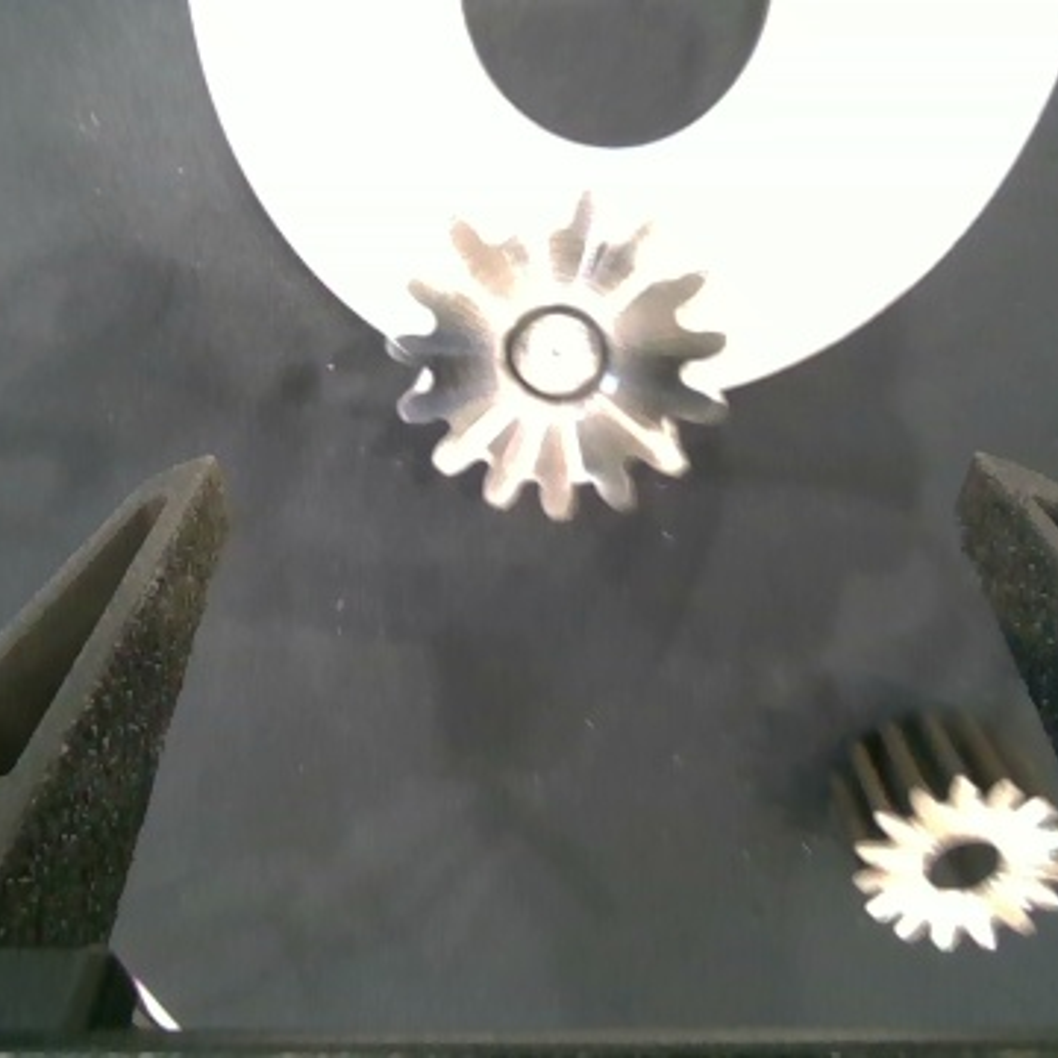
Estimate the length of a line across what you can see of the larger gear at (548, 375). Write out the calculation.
Physical size ~ 3.9 cm
Endpoints: (488, 464), (646, 233)
Apparent size = sqrt((646 - 488)**2 + (464 - 233)**2) = 280 px
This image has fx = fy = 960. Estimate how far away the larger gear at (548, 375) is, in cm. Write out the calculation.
Distance from the camera = focal length * physical size / apparent size = 960 * 3.9 / 280 = 13.4 cm
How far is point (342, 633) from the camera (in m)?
0.206
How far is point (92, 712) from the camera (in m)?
0.085
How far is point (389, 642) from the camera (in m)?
0.206
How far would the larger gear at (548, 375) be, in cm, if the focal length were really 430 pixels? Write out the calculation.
Distance from the camera = focal length * physical size / apparent size = 430 * 3.9 / 280 = 6.0 cm
